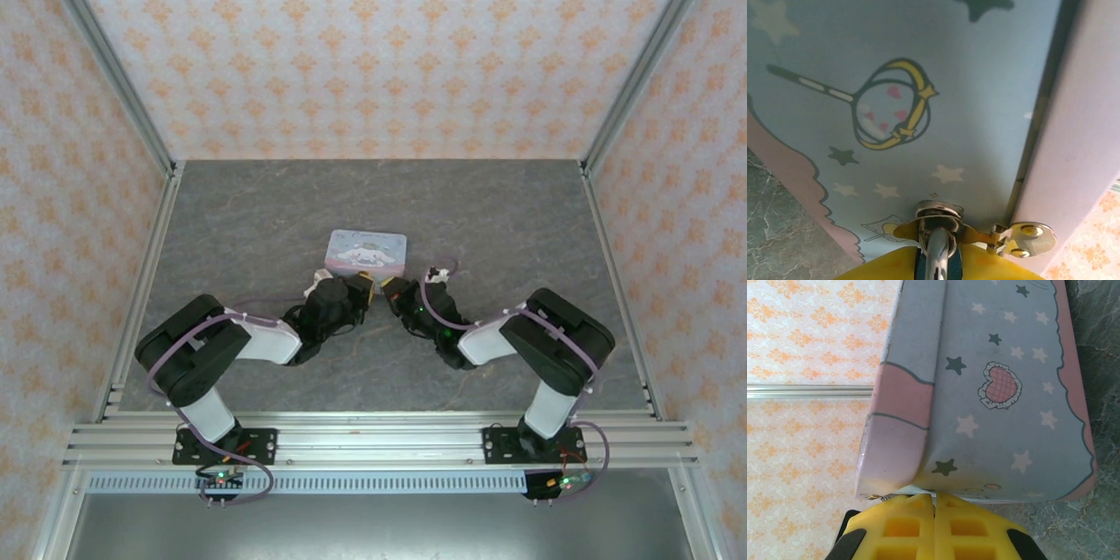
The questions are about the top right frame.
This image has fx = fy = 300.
distance camera pixel [765, 221]
About 12.1 cm
Estimate the distance between the camera and the hasp @ [1023, 237].
About 8.5 cm
Which is the more faraway one, pixel [893, 169] or the pastel cartoon tin @ [885, 61]?
Pixel [893, 169]
Camera distance of pixel [815, 139]?
About 6.9 cm
Which one is less deep in the scene, pixel [1018, 192] or pixel [1090, 279]?
Pixel [1018, 192]
